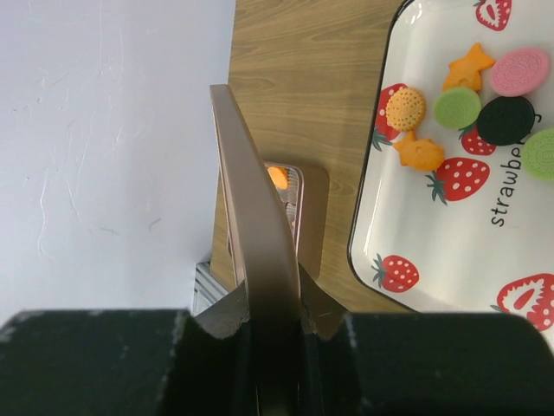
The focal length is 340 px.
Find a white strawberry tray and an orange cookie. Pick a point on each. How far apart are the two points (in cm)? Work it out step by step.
White strawberry tray: at (470, 250), depth ≈ 34.9 cm
Orange cookie: at (407, 106), depth ≈ 38.0 cm
Gap in the image plane ≈ 16.8 cm
Depth gap = 38.0 − 34.9 = 3.1 cm
Distance = √(gap in the image plane² + depth gap²) = √(16.8² + 3.1²) = 17.1 cm
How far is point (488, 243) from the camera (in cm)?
33.5
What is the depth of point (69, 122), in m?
0.613
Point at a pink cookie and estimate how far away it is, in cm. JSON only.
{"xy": [520, 71], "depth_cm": 29.4}
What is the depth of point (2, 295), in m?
0.627
